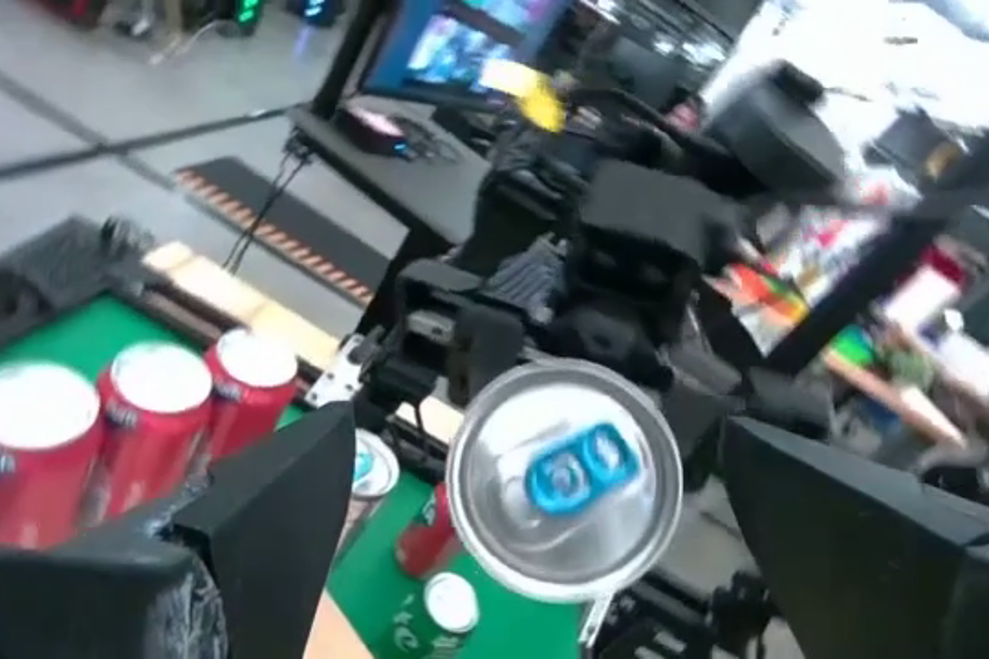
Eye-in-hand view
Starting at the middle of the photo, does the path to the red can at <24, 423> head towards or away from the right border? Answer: away from
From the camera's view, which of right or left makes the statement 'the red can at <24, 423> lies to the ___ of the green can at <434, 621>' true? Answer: left
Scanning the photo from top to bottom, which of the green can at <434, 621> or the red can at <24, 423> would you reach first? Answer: the red can
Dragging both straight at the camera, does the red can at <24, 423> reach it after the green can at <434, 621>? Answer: no
